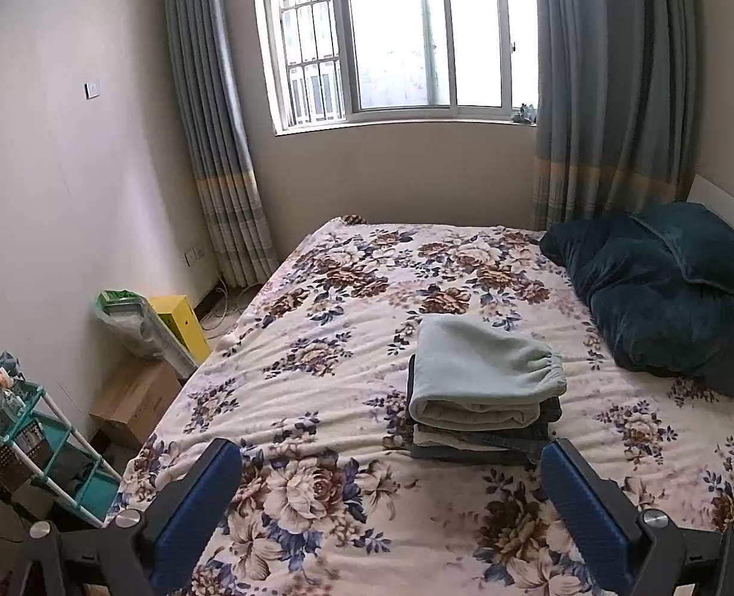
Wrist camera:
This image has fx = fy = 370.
* **lens-to-pixel [653, 229] distance:** 95.0 cm
* **pixel [625, 536] camera distance:** 6.0 cm
* **pixel [123, 170] distance from lens:** 134.2 cm
* **pixel [255, 575] depth value:** 47.8 cm
* **pixel [157, 297] camera range:** 158.3 cm
* **pixel [596, 424] z distance from camera:** 67.2 cm
* **estimated depth of pixel [396, 247]:** 142.5 cm
